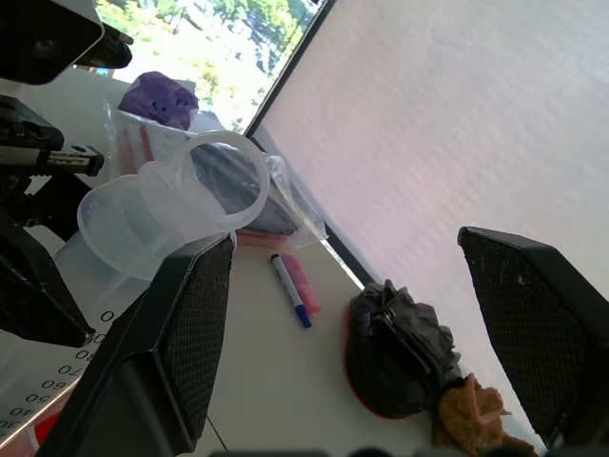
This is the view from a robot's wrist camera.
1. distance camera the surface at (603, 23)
622 millimetres
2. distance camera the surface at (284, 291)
555 millimetres
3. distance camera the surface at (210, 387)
81 millimetres
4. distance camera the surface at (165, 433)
65 millimetres
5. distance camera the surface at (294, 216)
606 millimetres
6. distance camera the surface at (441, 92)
789 millimetres
